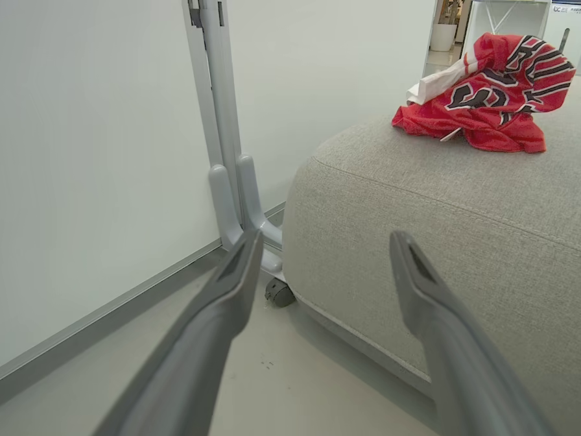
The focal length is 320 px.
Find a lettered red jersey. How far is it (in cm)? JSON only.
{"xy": [485, 96], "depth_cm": 33.9}
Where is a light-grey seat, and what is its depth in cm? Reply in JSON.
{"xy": [517, 246], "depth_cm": 27.9}
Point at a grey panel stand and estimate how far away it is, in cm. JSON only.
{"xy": [225, 130], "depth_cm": 59.9}
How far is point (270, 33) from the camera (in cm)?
60.0
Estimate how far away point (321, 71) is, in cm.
75.4
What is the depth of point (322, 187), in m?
0.40
